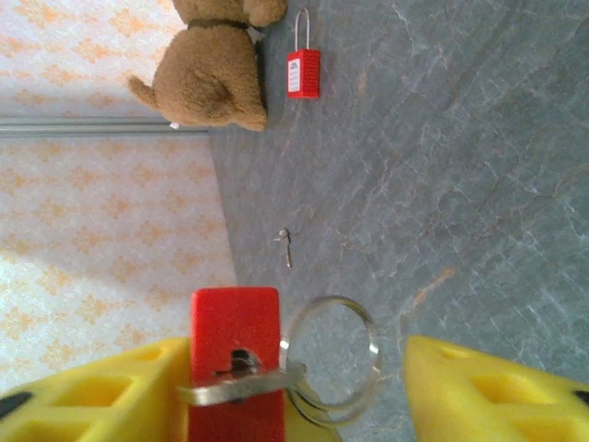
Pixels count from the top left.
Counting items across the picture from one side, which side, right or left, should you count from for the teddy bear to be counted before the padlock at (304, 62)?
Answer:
left
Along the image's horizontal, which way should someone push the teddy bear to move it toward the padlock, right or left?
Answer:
right
